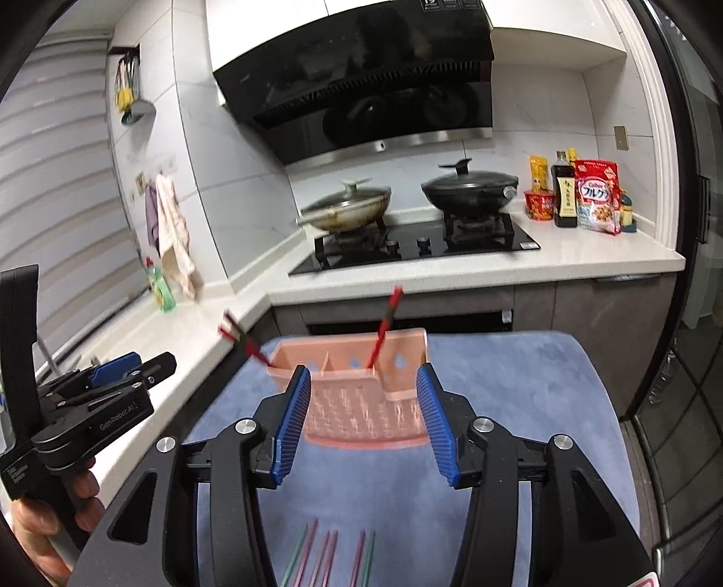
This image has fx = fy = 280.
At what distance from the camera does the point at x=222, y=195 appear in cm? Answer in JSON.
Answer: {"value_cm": 79.1}
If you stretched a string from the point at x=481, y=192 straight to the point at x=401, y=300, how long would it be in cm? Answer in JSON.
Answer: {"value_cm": 37.3}
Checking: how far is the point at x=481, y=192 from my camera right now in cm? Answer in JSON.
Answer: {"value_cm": 67.4}
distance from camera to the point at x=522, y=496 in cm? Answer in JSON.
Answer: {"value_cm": 22.6}
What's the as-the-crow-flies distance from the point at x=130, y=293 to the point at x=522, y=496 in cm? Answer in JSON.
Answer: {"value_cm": 128.7}
